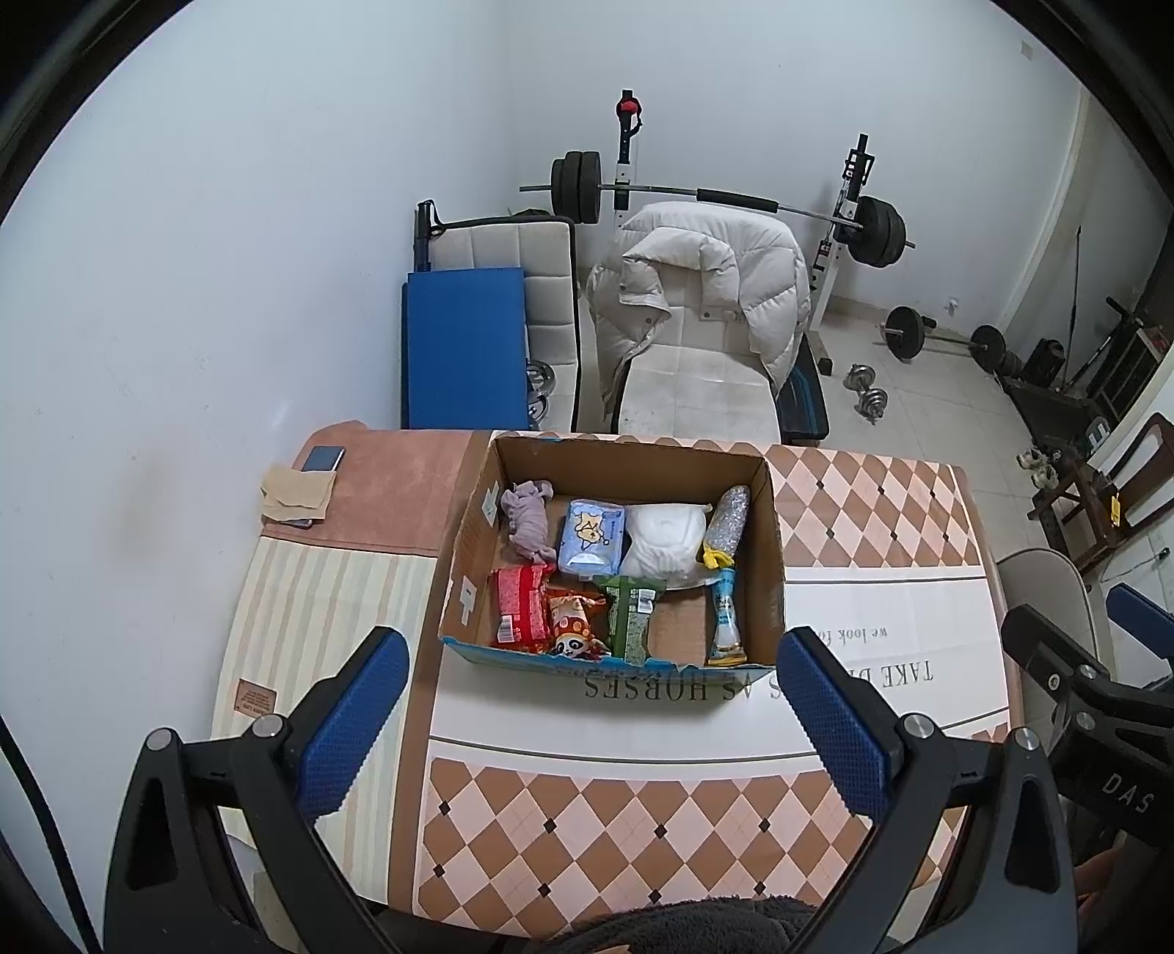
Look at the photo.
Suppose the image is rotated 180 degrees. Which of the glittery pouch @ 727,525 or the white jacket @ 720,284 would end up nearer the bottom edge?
the white jacket
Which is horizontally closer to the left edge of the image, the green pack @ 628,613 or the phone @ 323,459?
the phone
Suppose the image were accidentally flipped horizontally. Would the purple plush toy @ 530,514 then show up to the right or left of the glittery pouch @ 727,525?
right
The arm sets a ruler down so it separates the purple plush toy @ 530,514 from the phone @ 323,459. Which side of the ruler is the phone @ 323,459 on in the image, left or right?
left
